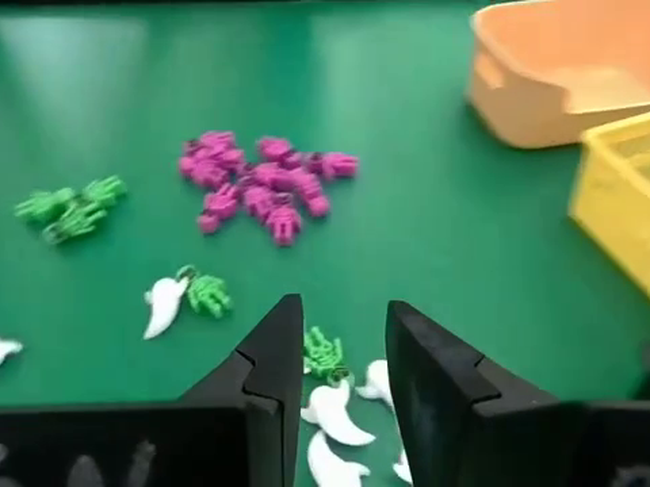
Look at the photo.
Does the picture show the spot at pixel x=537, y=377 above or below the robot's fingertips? Below.
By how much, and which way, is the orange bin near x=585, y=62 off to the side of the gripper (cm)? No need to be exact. Right 22 cm.
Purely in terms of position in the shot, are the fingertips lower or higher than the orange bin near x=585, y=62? Lower.
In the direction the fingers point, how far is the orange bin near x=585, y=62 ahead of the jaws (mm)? 289 mm.
